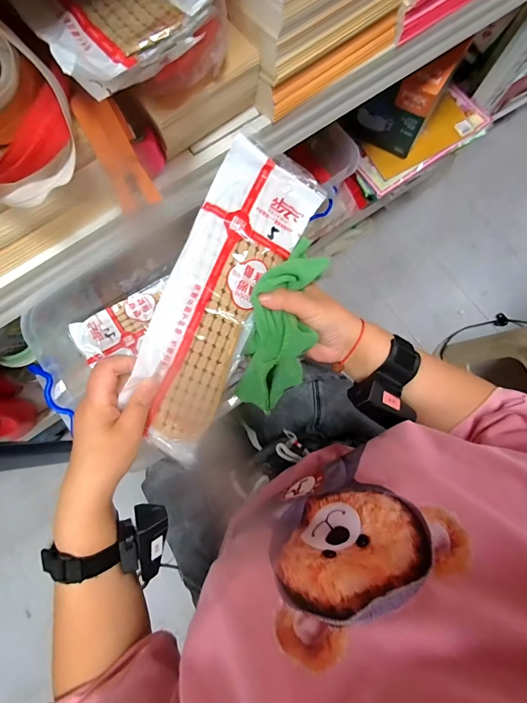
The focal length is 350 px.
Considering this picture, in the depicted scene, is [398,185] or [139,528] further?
[398,185]

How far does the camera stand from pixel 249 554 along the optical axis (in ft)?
0.897

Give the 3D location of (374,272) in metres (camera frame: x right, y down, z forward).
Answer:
(0.333, -0.240, 1.097)

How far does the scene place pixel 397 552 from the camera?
0.782 ft

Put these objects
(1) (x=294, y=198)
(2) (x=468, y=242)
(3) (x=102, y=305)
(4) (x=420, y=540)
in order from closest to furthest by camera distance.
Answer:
(4) (x=420, y=540) → (1) (x=294, y=198) → (3) (x=102, y=305) → (2) (x=468, y=242)

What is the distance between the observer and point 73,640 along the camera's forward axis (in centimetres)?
30.6

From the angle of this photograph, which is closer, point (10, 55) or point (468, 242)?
point (10, 55)

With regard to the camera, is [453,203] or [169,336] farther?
[453,203]

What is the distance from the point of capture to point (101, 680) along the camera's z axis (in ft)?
0.950

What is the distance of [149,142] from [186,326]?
211mm

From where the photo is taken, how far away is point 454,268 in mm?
1064

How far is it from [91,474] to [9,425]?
56.3 centimetres

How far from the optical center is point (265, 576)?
25.0 cm

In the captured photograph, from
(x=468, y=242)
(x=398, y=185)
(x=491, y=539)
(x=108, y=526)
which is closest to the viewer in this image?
(x=491, y=539)

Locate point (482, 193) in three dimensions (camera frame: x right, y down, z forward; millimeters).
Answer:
(670, -489, 1132)

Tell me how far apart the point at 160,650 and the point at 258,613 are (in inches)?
5.17

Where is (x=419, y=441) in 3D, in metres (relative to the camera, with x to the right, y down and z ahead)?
(0.135, 0.078, 0.318)

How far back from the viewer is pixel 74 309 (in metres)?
0.512

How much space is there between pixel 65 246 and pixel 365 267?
890 millimetres

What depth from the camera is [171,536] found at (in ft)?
1.657

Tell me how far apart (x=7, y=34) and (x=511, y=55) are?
0.832 meters

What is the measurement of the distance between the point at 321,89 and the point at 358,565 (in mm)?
532

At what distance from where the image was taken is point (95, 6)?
0.267 meters
